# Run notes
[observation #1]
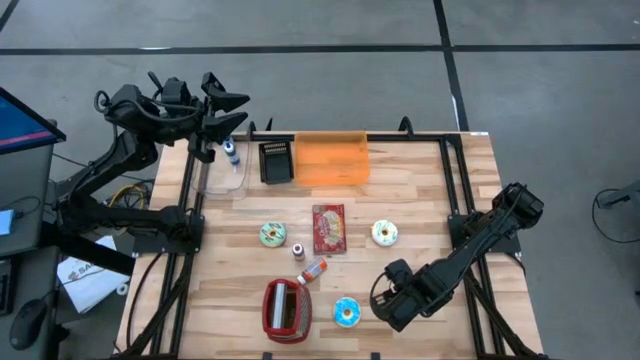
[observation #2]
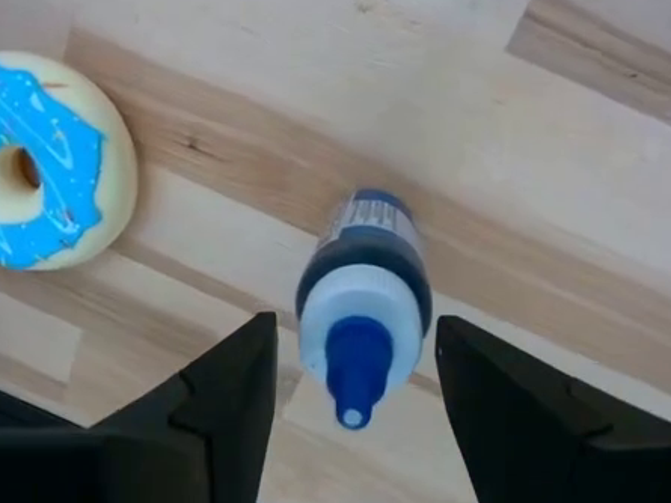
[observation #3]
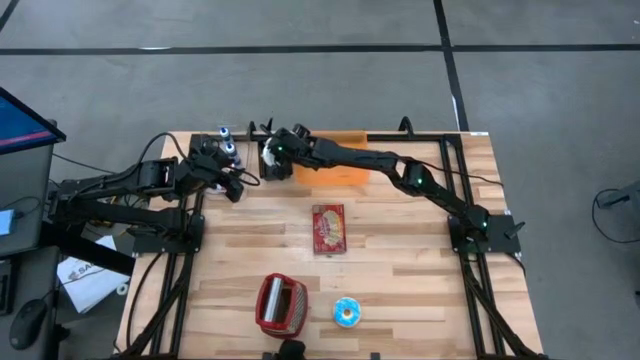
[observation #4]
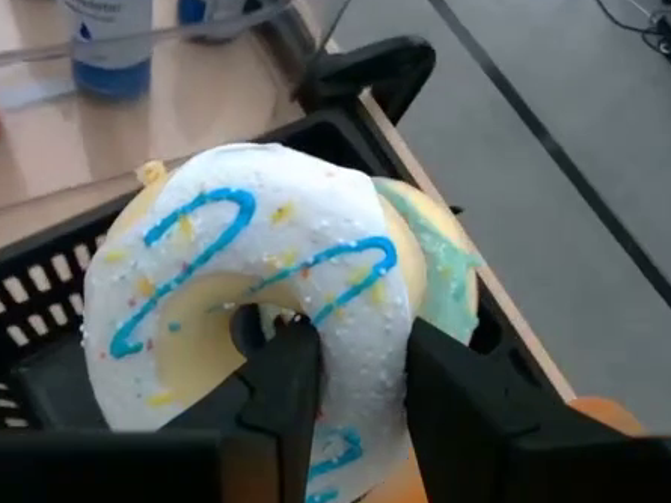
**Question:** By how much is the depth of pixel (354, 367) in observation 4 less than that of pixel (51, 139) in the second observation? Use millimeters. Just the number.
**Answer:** 70

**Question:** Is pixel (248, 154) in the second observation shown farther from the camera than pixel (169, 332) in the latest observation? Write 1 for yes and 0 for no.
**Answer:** 1

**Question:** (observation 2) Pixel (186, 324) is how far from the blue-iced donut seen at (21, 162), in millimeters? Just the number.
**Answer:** 93

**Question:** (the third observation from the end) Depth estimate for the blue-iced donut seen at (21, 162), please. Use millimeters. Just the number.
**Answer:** 185

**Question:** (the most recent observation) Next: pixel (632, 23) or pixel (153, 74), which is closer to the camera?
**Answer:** pixel (153, 74)

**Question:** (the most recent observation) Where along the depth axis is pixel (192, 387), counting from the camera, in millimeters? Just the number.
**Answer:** 105

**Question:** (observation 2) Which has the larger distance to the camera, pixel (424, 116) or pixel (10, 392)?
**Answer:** pixel (10, 392)

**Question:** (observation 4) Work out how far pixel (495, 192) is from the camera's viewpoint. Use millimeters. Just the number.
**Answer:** 1548

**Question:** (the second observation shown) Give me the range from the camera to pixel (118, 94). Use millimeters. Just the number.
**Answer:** 186

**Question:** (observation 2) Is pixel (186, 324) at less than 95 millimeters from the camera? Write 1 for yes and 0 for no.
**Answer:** 0

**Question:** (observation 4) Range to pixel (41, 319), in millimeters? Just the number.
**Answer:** 159

